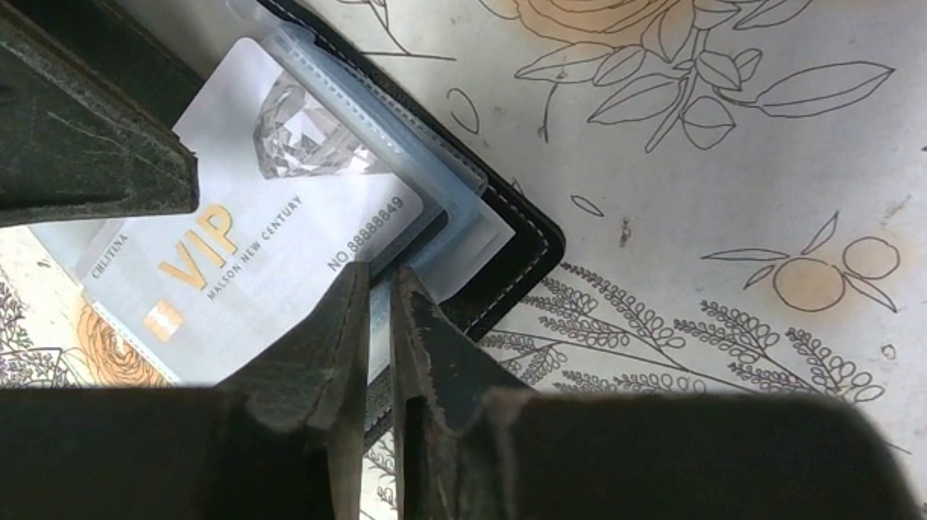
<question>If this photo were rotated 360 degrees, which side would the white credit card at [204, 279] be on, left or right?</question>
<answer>Left</answer>
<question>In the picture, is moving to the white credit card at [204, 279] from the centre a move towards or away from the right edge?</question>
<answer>Away from</answer>
